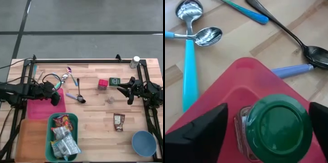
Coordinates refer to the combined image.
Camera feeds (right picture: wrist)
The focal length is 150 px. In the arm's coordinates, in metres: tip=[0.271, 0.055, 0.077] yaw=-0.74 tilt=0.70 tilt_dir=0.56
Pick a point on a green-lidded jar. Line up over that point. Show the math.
Green-lidded jar: at (274, 128)
Spot straight below the gripper: (268, 108)
Offset right in the picture ≈ -0.003 m
Offset up in the picture ≈ -0.015 m
Picture right, in the arm's axes = (cos(yaw), sin(yaw)) = (cos(-0.74), sin(-0.74)) = (0.738, -0.674)
Picture up, in the arm's axes = (-sin(yaw), cos(yaw)) = (0.674, 0.738)
Move = offset right × picture right + offset up × picture up = -0.003 × (0.738, -0.674) + (-0.015) × (0.674, 0.738) = (-0.012, -0.009) m
New position = tip + move = (0.271, 0.055) + (-0.012, -0.009) = (0.259, 0.046) m
Length of the move = √((-0.012)² + (-0.009)²) = 0.015 m
Lined up before moving (within 0.02 m)? 0.015 < 0.02, so yes
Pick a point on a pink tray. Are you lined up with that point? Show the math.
Pink tray: at (226, 98)
Spot straight below the gripper: (268, 108)
Offset right in the picture ≈ -0.030 m
Offset up in the picture ≈ 0.025 m
Picture right, in the arm's axes = (cos(yaw), sin(yaw)) = (cos(-0.74), sin(-0.74)) = (0.738, -0.674)
Picture up, in the arm's axes = (-sin(yaw), cos(yaw)) = (0.674, 0.738)
Move = offset right × picture right + offset up × picture up = -0.030 × (0.738, -0.674) + 0.025 × (0.674, 0.738) = (-0.005, 0.039) m
New position = tip + move = (0.271, 0.055) + (-0.005, 0.039) = (0.266, 0.094) m
Length of the move = √((-0.005)² + 0.039²) = 0.039 m
Lined up (within 0.02 m)? 0.039 ≥ 0.02, so no
